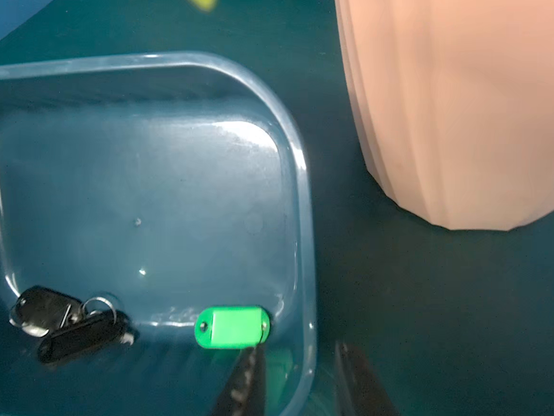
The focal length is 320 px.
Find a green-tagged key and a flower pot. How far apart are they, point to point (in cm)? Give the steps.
Green-tagged key: at (227, 327), depth ≈ 19.4 cm
Flower pot: at (548, 49), depth ≈ 9.5 cm
Gap in the image plane ≈ 16.2 cm
Depth gap = 19.4 - 9.5 = 9.9 cm
Total distance = √(gap in the image plane² + depth gap²) = √(16.2² + 9.9²) = 19.0 cm
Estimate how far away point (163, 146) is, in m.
0.19
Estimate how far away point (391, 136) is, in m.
0.17
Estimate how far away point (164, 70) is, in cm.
14.3
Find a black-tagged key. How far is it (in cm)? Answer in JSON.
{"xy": [43, 311], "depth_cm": 21.2}
